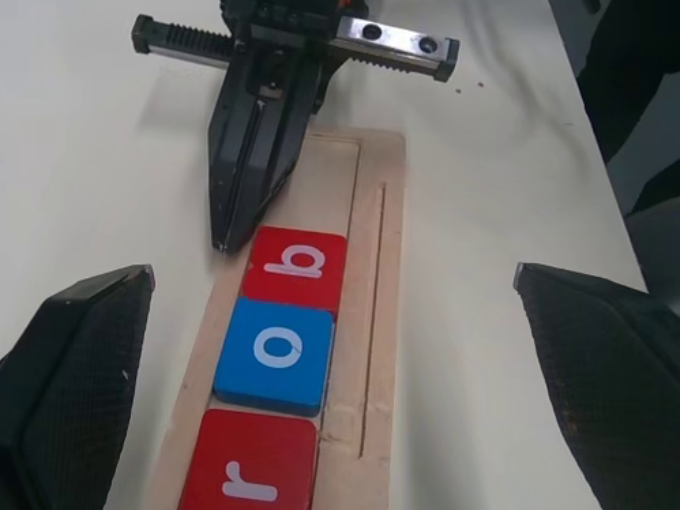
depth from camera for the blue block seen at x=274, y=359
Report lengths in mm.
152 mm.
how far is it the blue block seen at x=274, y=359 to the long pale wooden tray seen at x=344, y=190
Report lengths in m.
0.080 m.
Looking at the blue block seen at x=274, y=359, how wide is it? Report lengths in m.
0.030 m.
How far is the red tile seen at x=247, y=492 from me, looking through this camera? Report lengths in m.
0.130 m.
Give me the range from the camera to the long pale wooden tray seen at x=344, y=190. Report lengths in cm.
20.7 cm.
